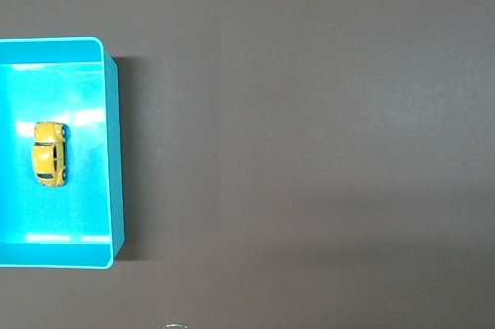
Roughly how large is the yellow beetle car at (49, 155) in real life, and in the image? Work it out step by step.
True size ≈ 10.2 cm
Edges: (49, 122), (49, 186)
Apparent size = 186 - 122 = 64 px
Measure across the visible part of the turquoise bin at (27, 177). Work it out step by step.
True size ≈ 32.4 cm
Edges: (23, 39), (31, 265)
Apparent size = sqrt((31 - 23)^2 + (265 - 39)^2) = 226 px
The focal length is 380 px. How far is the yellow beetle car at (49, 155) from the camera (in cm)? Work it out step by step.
Distance = focal length * true size / apparent size = 380 * 10.2 / 64 = 60.6 cm
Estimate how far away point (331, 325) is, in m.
0.666
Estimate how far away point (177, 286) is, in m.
0.664
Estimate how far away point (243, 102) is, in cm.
59.9
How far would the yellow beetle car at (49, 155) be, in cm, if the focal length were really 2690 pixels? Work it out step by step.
Distance = focal length * true size / apparent size = 2690 * 10.2 / 64 = 428.7 cm
